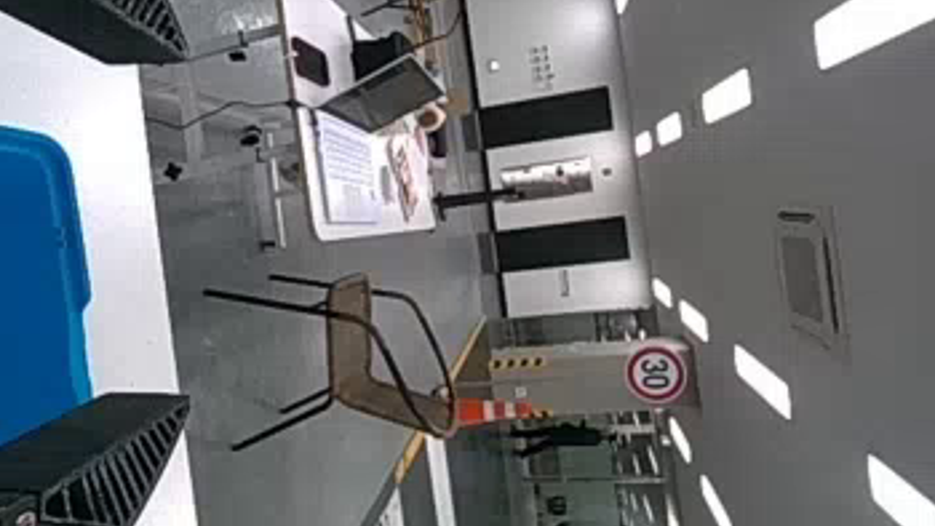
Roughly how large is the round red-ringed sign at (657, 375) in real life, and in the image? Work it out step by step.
Physical size ~ 44.6 cm
Endpoints: (629, 361), (681, 387)
Apparent size = sqrt((681 - 629)**2 + (387 - 361)**2) = 58 px
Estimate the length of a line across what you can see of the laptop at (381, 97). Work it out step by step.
Physical size ~ 21.9 cm
Endpoints: (343, 119), (427, 72)
Apparent size = sqrt((427 - 343)**2 + (119 - 72)**2) = 96 px
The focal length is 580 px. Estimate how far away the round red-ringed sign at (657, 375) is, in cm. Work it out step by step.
Depth = focal length * physical size / apparent size = 580 * 44.6 / 58 = 446.0 cm
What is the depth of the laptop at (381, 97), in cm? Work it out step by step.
Depth = focal length * physical size / apparent size = 580 * 21.9 / 96 = 132.3 cm
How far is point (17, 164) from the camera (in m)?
0.384
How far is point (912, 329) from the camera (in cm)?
273.2
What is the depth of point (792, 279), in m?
3.867
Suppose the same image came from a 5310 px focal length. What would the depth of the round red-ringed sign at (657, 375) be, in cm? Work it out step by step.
Depth = focal length * physical size / apparent size = 5310 * 44.6 / 58 = 4083.2 cm
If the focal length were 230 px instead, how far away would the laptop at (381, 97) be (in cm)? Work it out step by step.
Depth = focal length * physical size / apparent size = 230 * 21.9 / 96 = 52.5 cm
